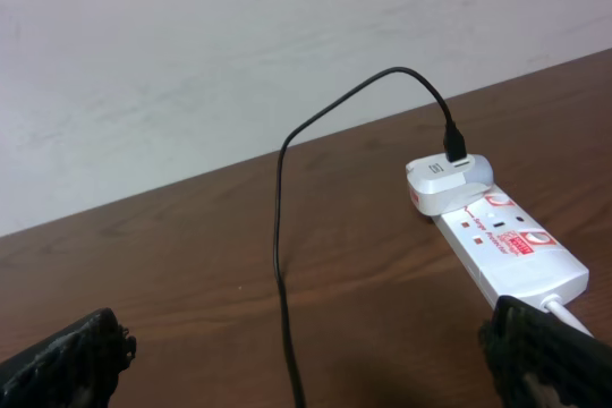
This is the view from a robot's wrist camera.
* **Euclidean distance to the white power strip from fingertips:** 226 mm
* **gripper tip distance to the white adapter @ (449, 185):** 258 mm
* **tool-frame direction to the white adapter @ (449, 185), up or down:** down
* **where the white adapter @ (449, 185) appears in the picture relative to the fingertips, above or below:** above
